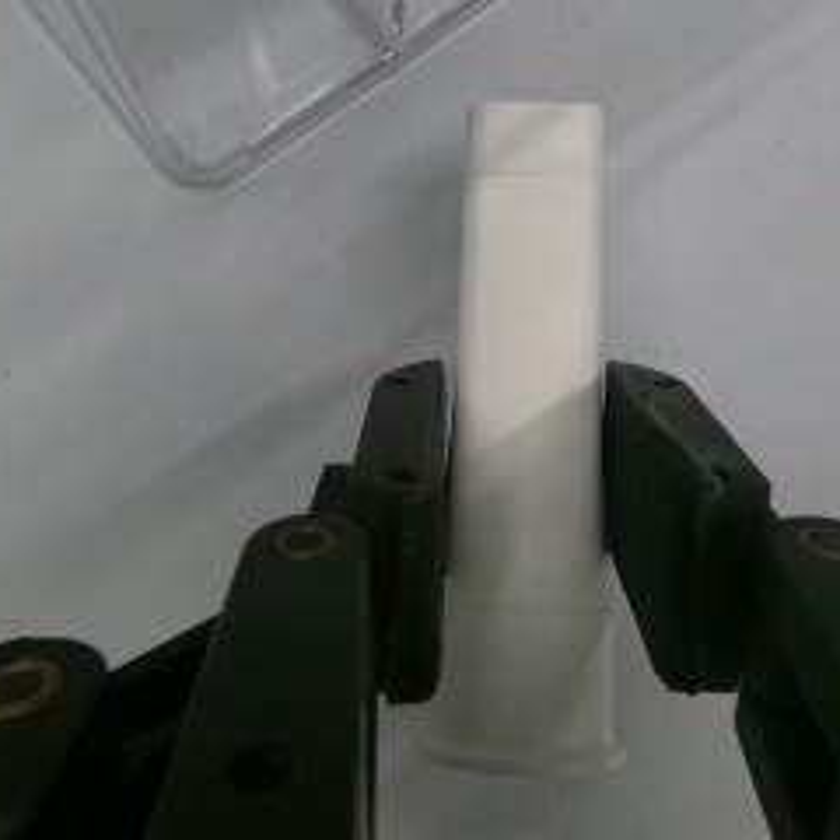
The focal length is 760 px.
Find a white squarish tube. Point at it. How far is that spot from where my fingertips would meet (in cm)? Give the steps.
Where the fingertips would meet: at (541, 464), depth ≈ 11.2 cm
White squarish tube: at (530, 351), depth ≈ 9.9 cm
Ahead = object depth - fingertip depth = 9.9 - 11.2 = -1.3 cm
Right of the fingertips ≈ -0.3 cm
Down from the fingertips ≈ -1.5 cm
Total distance = √(ahead² + right² + down²) = √((-1.3)² + (-0.3)² + (-1.5)²) = 2.0 cm
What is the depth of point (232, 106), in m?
0.120
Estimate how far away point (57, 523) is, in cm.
11.1
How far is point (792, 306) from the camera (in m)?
0.127
